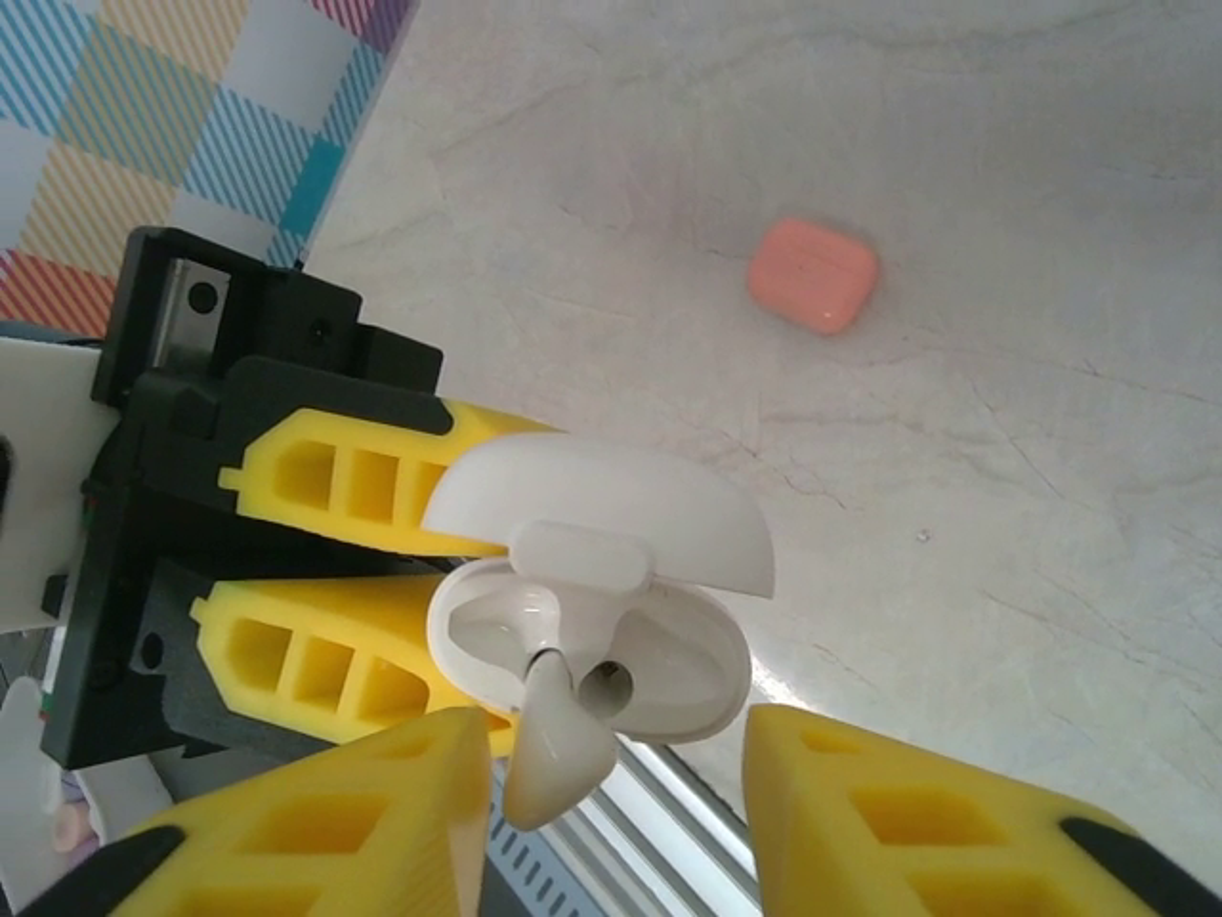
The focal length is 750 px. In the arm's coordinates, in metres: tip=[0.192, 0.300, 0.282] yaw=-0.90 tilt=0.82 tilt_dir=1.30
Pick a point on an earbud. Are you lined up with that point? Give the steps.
Earbud: at (554, 755)
Spot straight below the gripper: (614, 744)
Gap right in the image ≈ -0.005 m
Gap up in the image ≈ -0.001 m
Image right, in the arm's axes = (cos(yaw), sin(yaw)) = (cos(-0.90), sin(-0.90)) = (0.622, -0.783)
Image up, in the arm's axes = (-sin(yaw), cos(yaw)) = (0.783, 0.622)
Move = gap right × image right + gap up × image up = -0.005 × (0.622, -0.783) + (-0.001) × (0.783, 0.622) = (-0.004, 0.003) m
Target = tip + move = (0.192, 0.300) + (-0.004, 0.003) = (0.188, 0.303) m
Distance to move = √((-0.004)² + 0.003²) = 0.005 m
Lined up (within 0.02 m)? 0.005 < 0.02, so yes
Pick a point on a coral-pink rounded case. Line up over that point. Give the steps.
Coral-pink rounded case: at (814, 274)
Spot straight below the gripper: (614, 744)
Gap right in the image ≈ -0.042 m (measured parallel to the ground, though from here the point appears right of the landing spot)
Gap up in the image ≈ 0.162 m
Image right, in the arm's axes = (cos(yaw), sin(yaw)) = (cos(-0.90), sin(-0.90)) = (0.622, -0.783)
Image up, in the arm's axes = (-sin(yaw), cos(yaw)) = (0.783, 0.622)
Move = gap right × image right + gap up × image up = -0.042 × (0.622, -0.783) + 0.162 × (0.783, 0.622) = (0.101, 0.134) m
Target = tip + move = (0.192, 0.300) + (0.101, 0.134) = (0.293, 0.434) m
Distance to move = √(0.101² + 0.134²) = 0.168 m
Lined up already (within 0.02 m)? 0.168 ≥ 0.02, so no
